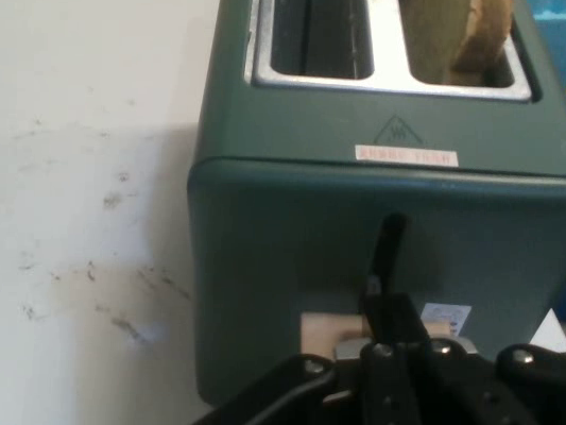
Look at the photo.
Question: Where in the image can you see the bread?
Answer: (480, 22)

Question: Could you estimate how far the spot at pixel (518, 284) is from the camera (cm)?
Answer: That's 21.3 cm.

